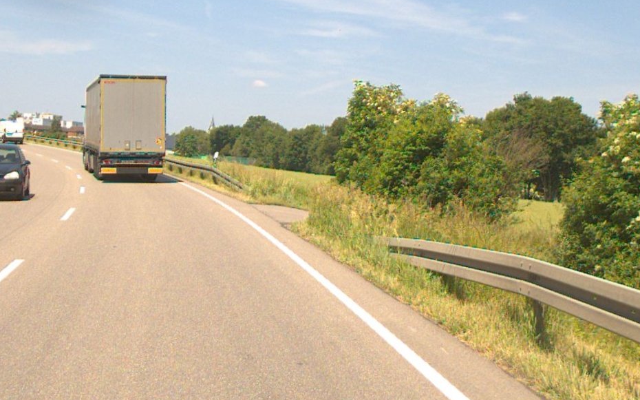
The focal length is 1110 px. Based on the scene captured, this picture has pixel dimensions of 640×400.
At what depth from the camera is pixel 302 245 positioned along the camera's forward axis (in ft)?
57.1

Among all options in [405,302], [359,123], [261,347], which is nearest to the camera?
[261,347]

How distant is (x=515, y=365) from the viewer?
8277mm

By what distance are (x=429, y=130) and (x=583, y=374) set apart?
78.1 ft

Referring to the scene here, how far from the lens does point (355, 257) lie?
49.6ft

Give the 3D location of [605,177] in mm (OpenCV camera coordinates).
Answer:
(4897, -386, 19481)

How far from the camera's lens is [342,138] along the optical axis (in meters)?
36.1

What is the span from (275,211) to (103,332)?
1718 cm

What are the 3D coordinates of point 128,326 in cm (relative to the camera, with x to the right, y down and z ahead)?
(-165, 104, 953)

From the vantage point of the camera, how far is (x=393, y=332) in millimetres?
9446

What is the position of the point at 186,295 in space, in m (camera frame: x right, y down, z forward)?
(-1.41, 0.95, 11.66)

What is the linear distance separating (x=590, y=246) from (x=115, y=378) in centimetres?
1402

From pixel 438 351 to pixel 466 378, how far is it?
3.45 feet

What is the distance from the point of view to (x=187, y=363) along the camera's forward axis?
7936 mm

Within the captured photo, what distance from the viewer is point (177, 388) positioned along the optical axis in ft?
23.5

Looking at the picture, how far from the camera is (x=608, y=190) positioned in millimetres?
19618

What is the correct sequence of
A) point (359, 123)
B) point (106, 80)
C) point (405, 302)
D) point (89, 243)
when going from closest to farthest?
1. point (405, 302)
2. point (89, 243)
3. point (359, 123)
4. point (106, 80)

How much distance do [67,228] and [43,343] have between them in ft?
39.6

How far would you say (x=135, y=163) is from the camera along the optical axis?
41.6 meters

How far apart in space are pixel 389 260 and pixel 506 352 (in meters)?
4.93

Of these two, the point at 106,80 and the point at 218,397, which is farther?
the point at 106,80

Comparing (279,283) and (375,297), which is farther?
(279,283)

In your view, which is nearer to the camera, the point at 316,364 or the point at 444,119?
the point at 316,364
